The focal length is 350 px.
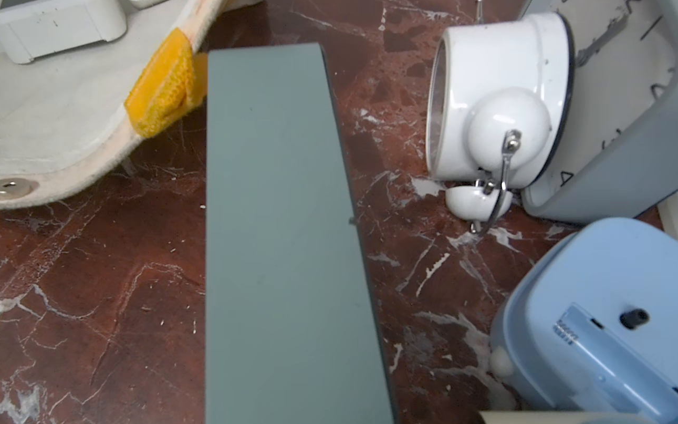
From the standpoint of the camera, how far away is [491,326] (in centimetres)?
18.7

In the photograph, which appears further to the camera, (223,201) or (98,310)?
(98,310)

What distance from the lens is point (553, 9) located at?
244 millimetres

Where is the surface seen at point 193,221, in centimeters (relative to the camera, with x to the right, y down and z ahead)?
(-9.1, 0.6, 21.4)

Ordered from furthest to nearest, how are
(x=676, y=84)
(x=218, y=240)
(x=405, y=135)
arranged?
(x=405, y=135) → (x=676, y=84) → (x=218, y=240)

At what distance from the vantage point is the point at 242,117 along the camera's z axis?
0.384 ft

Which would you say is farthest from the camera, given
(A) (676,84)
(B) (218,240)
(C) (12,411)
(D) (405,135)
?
(D) (405,135)

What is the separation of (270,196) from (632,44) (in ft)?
0.570

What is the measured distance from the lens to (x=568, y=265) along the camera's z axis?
6.43 inches

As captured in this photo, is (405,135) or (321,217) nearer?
(321,217)

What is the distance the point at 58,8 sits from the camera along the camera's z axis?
236 millimetres

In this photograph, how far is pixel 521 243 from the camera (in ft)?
0.697

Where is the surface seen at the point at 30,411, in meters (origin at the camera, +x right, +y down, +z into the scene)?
(-0.155, 0.093, 0.157)

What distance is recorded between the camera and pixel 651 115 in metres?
0.143

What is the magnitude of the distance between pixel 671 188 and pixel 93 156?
25.2 cm

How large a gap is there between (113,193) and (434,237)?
0.204m

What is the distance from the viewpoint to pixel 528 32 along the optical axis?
0.178m

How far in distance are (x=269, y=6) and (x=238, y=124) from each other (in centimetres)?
25.2

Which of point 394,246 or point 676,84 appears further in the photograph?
point 394,246

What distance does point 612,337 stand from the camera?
0.148 metres

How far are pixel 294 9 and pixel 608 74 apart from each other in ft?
0.777

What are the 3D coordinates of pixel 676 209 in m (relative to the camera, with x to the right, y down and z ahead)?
(0.187, 0.000, 0.214)

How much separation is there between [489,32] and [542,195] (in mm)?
83
